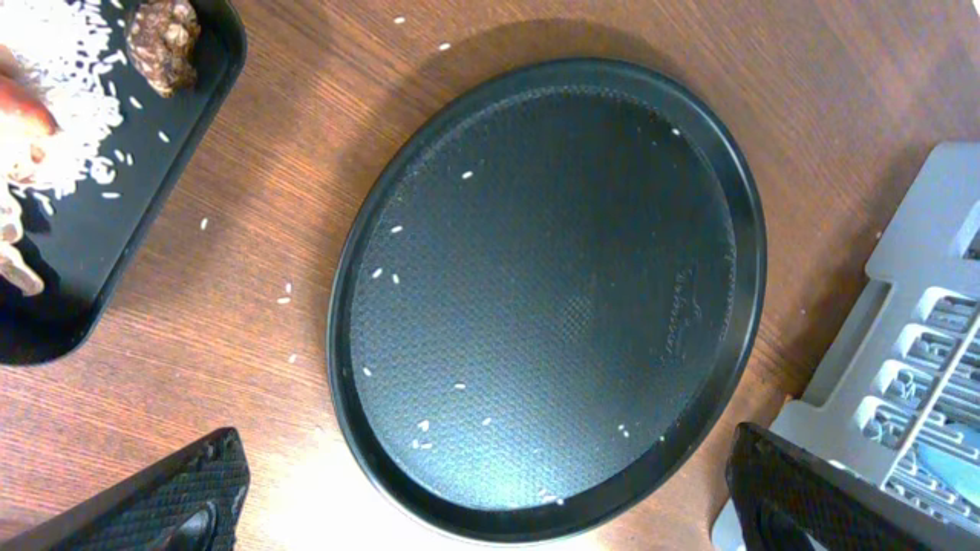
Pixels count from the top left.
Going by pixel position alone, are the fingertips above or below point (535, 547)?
Above.
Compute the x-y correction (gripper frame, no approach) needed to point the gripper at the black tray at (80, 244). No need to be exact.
Left 205 mm, down 21 mm.
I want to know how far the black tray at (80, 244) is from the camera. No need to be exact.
Around 245 mm.
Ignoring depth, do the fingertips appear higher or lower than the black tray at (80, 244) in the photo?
Lower.
